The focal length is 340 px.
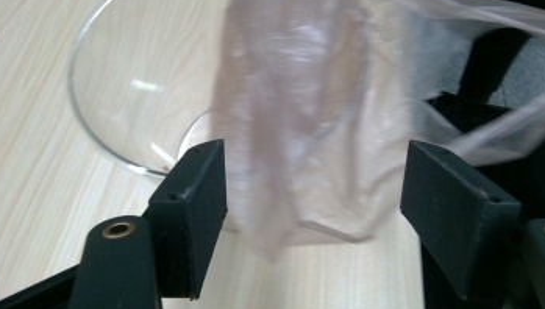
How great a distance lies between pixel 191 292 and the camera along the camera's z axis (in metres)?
0.076

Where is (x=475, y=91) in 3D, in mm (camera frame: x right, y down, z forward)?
(356, -111, 574)

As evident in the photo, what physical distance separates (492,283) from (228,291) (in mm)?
241

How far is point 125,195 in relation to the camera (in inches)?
12.73

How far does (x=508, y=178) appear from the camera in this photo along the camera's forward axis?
361 millimetres

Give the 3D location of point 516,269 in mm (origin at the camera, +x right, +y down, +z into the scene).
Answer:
(48, 23, 66)

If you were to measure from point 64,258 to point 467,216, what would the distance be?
329mm

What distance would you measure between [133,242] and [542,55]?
1.539 metres

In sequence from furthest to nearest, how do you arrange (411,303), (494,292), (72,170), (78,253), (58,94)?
(58,94) > (72,170) > (78,253) > (411,303) > (494,292)

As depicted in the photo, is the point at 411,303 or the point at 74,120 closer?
the point at 411,303

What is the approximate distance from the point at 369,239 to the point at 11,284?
0.305m

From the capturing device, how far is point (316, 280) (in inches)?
11.08

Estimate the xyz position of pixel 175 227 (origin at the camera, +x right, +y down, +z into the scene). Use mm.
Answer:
(-20, 15, 72)

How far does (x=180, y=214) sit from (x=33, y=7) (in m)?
0.514

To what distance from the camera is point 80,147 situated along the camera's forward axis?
34.9cm

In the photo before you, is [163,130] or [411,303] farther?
[163,130]

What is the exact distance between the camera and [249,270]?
0.946 feet

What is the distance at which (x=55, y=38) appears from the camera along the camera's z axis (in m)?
0.416

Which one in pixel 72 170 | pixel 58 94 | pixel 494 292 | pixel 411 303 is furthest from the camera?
pixel 58 94

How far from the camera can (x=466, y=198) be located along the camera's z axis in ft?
0.240

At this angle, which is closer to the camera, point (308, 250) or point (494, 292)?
point (494, 292)

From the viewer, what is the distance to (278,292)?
0.280 m

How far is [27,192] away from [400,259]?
1.142 ft
